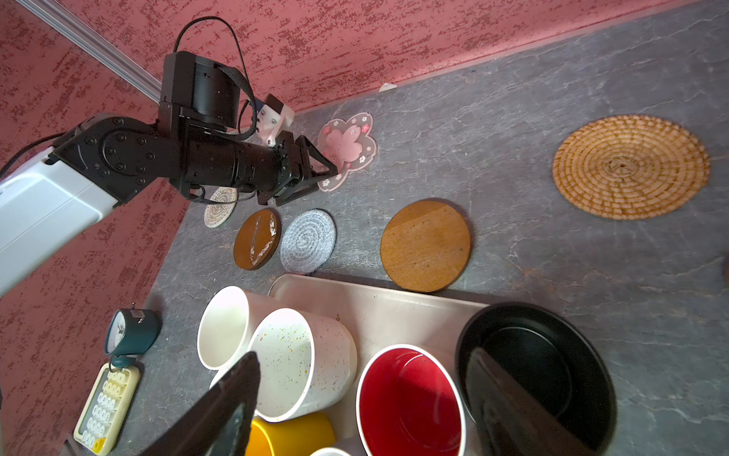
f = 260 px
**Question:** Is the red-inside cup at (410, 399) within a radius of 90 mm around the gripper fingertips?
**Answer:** No

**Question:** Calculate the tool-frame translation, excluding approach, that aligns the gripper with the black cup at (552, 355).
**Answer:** Right by 162 mm, down by 102 mm

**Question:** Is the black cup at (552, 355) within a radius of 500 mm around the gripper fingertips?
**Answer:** Yes

